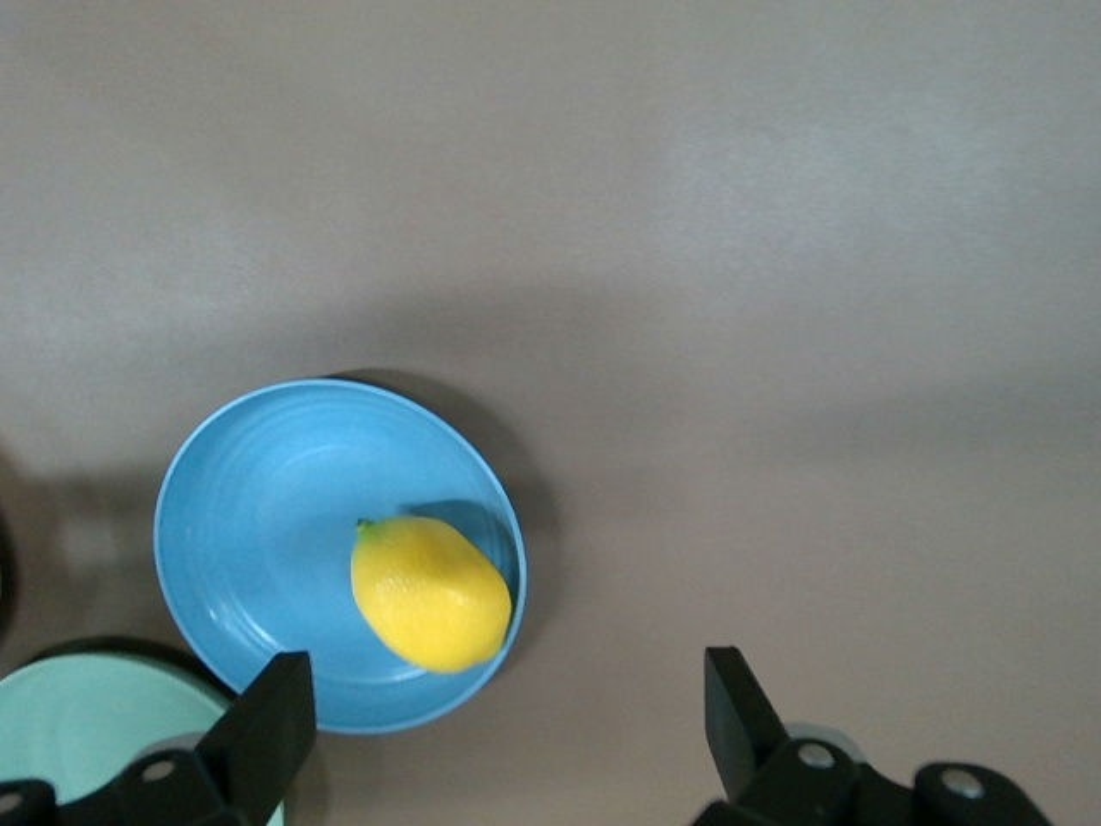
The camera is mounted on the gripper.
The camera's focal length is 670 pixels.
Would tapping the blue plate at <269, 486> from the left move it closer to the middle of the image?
yes
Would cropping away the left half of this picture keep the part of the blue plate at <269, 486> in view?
no
